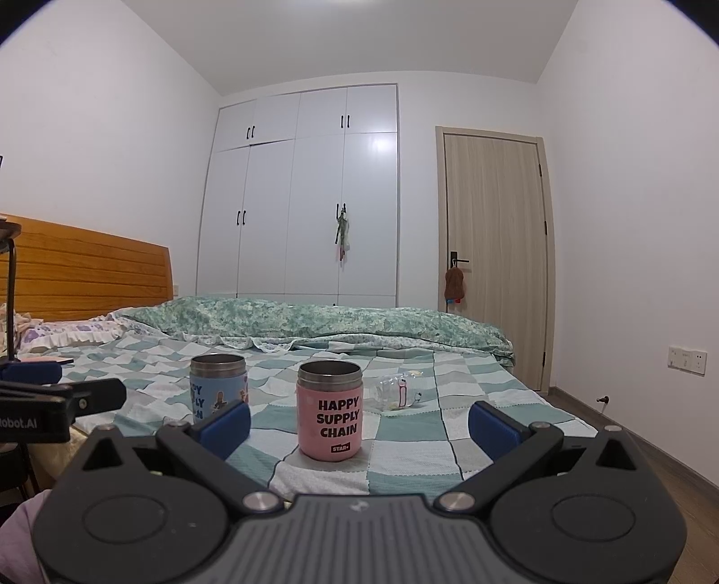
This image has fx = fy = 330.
What is the depth value of the pink cup at (330, 412)? -> 1.2 feet
At which pixel can you see the rumpled green duvet, and how far away, in feet? -> (314, 319), 4.4 feet
Give me the range from the camera to the surface at (84, 242). -> 4.3 feet
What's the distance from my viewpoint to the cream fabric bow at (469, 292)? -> not in frame
Compute the depth of the wooden headboard at (85, 274) in camera coordinates. -> 4.4 feet
Distance from the surface at (398, 235) to the surface at (263, 222)? -> 3.6 feet
The blue cup at (218, 386): less than 2 feet from camera? Reply YES or NO. -> YES
